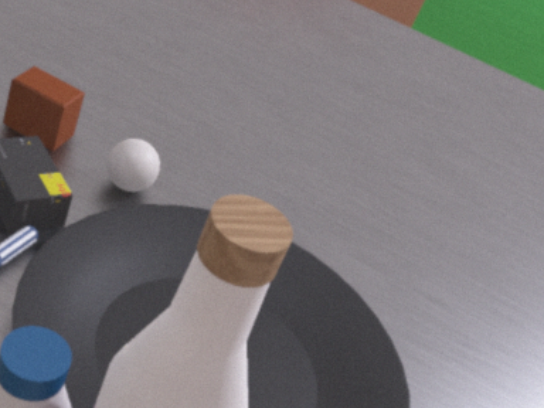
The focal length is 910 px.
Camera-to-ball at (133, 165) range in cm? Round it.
Around 66 centimeters.
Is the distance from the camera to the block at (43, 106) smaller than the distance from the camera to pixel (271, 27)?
Yes.
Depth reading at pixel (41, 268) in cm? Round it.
Around 56 centimeters.
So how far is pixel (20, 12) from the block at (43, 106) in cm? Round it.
Around 21 centimeters.
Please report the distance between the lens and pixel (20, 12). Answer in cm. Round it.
Around 84 centimeters.
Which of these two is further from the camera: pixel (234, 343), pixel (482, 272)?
Pixel (482, 272).
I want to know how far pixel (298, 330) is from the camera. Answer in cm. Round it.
Around 63 centimeters.
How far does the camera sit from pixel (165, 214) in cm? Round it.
Around 64 centimeters.
